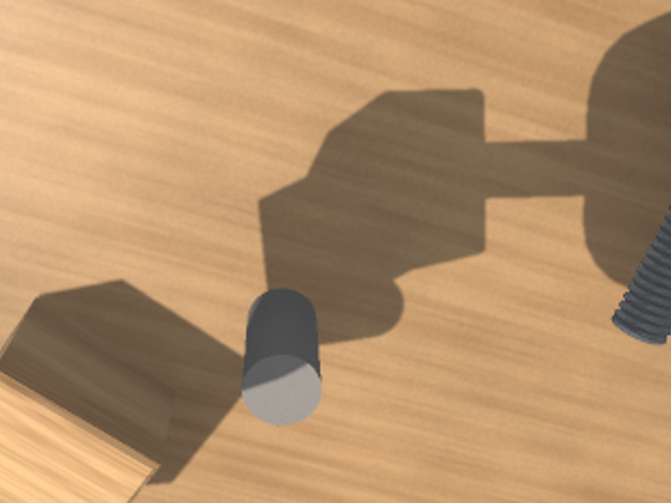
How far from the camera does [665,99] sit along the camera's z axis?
0.657ft

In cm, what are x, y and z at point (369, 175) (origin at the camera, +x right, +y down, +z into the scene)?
(0.7, -1.5, 20.3)

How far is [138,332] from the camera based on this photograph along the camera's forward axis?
21.2cm

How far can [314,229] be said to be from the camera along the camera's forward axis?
206 mm

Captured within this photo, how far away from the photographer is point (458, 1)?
7.56 inches

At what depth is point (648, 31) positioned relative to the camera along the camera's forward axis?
0.196m

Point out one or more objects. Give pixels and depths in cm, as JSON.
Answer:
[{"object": "cap", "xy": [282, 358], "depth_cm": 18.1}, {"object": "block", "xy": [49, 445], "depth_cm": 18.1}]

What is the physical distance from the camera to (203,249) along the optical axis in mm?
206

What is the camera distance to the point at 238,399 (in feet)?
0.718

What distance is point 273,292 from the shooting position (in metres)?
0.208
